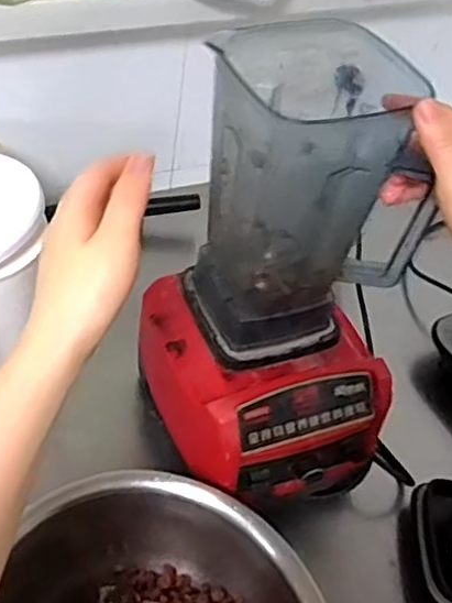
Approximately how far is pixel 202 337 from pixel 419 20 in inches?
26.96

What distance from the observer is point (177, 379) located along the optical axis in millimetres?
621

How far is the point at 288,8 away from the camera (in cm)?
82.0

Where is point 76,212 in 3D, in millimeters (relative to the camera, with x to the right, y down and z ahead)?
(-88, -52, 365)

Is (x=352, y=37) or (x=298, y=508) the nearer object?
(x=352, y=37)

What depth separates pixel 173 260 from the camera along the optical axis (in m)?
0.95

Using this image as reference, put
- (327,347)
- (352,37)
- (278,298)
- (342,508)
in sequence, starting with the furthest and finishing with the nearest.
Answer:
(342,508)
(327,347)
(278,298)
(352,37)

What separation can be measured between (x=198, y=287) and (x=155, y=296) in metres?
0.06

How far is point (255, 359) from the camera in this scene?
1.965 feet

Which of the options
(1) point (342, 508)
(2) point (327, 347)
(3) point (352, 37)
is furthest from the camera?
(1) point (342, 508)

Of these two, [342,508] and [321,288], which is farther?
[342,508]

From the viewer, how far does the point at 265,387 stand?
0.59 m

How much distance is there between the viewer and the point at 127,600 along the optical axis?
0.61 metres

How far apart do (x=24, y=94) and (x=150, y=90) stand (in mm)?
193

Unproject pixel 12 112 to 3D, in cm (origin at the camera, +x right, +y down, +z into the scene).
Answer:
(-32.8, -29.0, 92.7)

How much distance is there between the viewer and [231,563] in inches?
23.41

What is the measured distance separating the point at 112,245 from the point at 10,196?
0.31 metres

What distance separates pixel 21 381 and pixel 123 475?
0.28m

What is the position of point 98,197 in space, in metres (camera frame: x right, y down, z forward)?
(-0.077, -0.063, 0.374)

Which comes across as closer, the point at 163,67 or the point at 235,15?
the point at 235,15

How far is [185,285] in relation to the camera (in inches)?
25.74

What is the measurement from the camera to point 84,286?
34.6cm

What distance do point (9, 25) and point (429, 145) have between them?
0.53 meters
